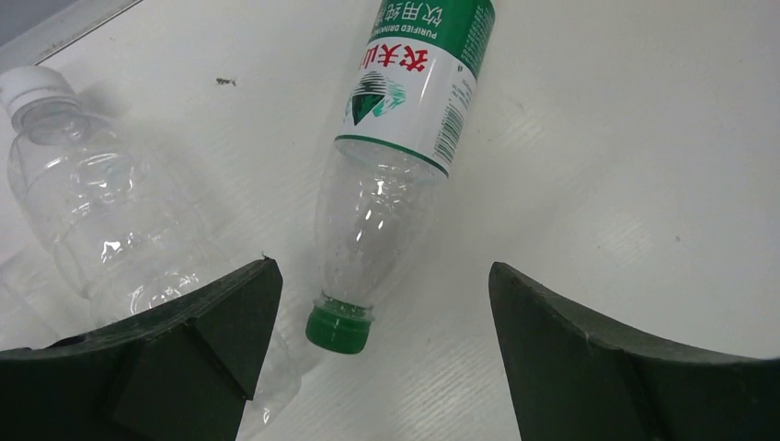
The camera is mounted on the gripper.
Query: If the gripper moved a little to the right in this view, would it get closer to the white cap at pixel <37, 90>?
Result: no
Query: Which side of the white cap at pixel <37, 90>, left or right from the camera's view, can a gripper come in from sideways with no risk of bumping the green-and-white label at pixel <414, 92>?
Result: left
